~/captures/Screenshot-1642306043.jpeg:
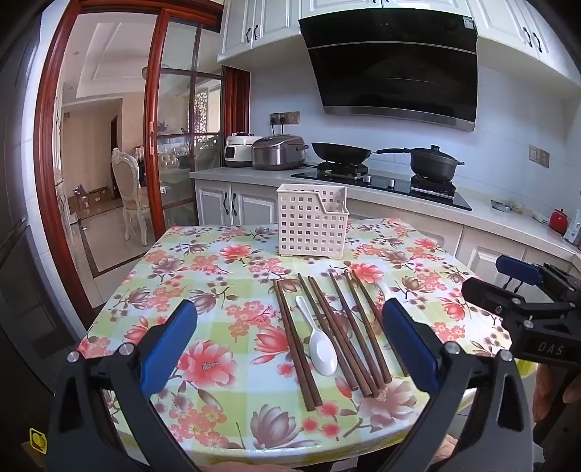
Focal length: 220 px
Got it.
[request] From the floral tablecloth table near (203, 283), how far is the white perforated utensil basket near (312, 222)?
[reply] 9.8 inches
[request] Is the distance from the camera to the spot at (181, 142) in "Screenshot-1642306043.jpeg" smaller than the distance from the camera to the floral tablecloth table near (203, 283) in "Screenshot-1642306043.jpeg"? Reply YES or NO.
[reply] NO
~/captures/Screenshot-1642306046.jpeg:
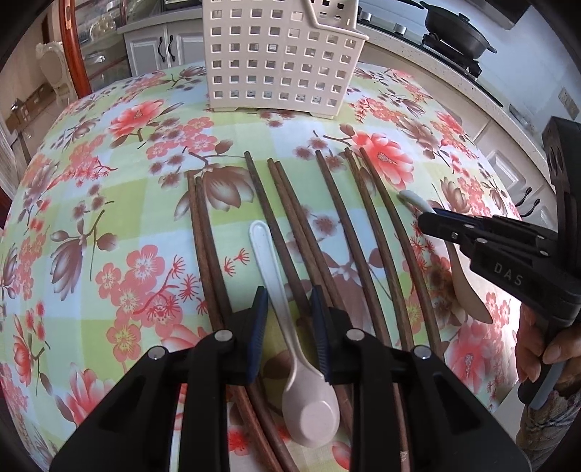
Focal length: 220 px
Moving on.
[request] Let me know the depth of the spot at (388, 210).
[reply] 6.9 inches
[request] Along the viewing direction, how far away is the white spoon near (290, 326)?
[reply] 4.9 inches
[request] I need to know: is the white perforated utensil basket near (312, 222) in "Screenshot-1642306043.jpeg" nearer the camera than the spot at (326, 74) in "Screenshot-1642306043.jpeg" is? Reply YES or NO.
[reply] YES
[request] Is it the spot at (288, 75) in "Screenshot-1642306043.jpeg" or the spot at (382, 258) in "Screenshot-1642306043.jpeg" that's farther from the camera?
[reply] The spot at (288, 75) in "Screenshot-1642306043.jpeg"
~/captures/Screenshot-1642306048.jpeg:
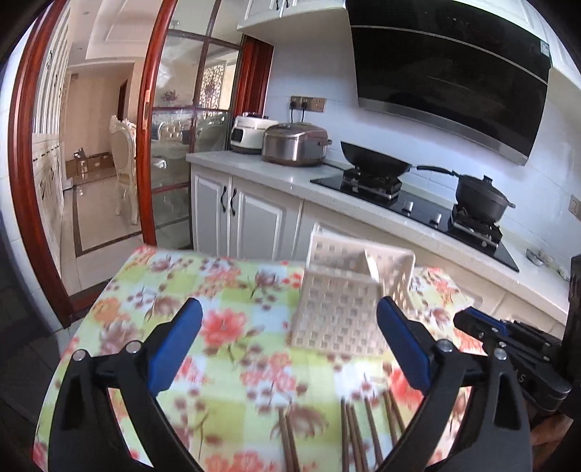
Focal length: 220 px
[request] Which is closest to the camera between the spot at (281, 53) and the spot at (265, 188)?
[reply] The spot at (265, 188)
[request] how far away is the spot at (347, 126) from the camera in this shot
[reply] 43.9 inches
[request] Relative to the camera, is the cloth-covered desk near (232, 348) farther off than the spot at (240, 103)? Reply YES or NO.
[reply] NO
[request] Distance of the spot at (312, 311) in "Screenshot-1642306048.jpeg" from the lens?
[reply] 9.8 inches
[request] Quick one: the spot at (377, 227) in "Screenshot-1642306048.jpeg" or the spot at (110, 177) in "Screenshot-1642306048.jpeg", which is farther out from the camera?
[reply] The spot at (110, 177) in "Screenshot-1642306048.jpeg"
